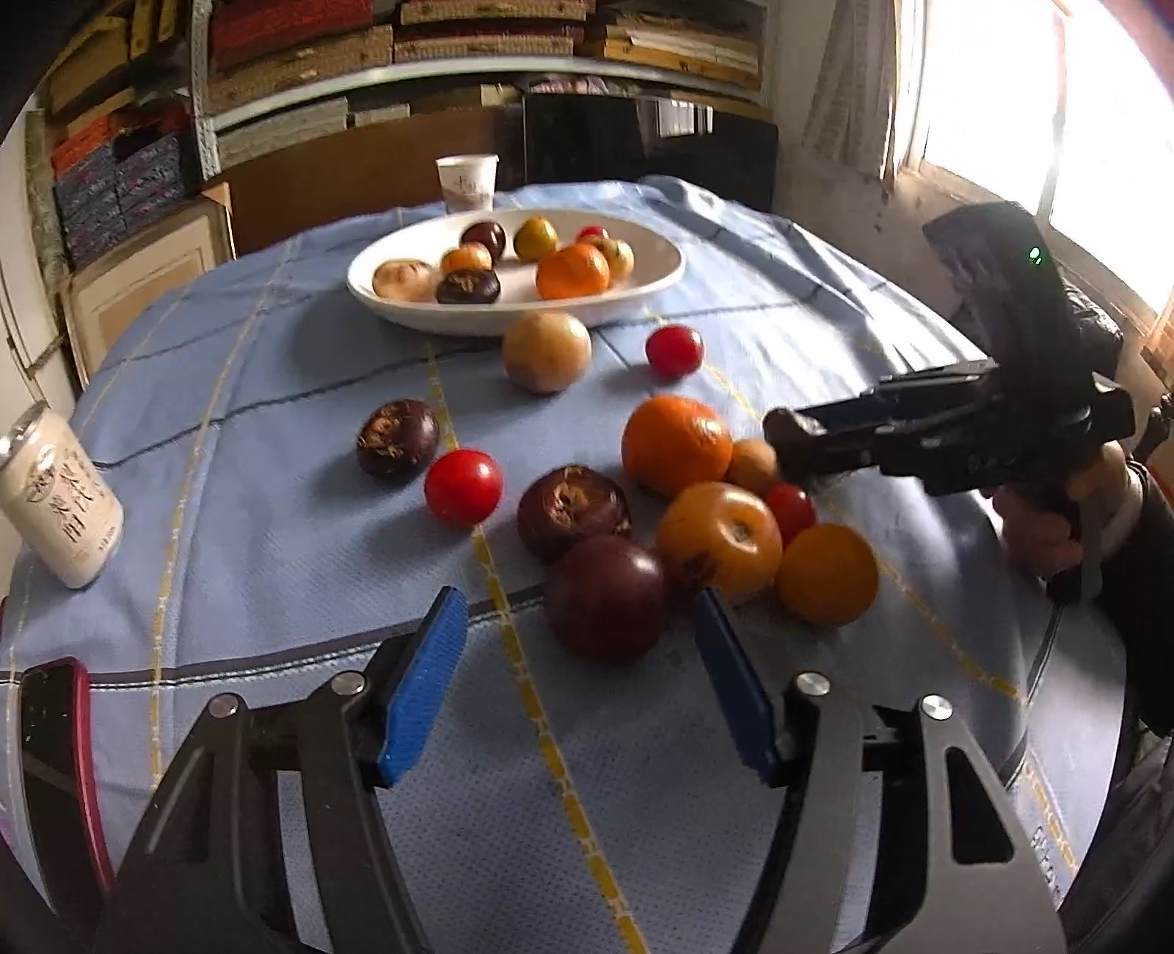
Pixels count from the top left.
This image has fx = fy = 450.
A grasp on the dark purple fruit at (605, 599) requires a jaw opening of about 3.7 cm.
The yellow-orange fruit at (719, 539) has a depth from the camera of 13.6 cm.
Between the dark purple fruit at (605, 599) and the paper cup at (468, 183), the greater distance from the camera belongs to the paper cup.
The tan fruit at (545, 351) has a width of 4.5 cm.
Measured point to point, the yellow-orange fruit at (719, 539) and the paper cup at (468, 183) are 48.2 cm apart.
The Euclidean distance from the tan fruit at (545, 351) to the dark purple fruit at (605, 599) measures 13.1 cm.
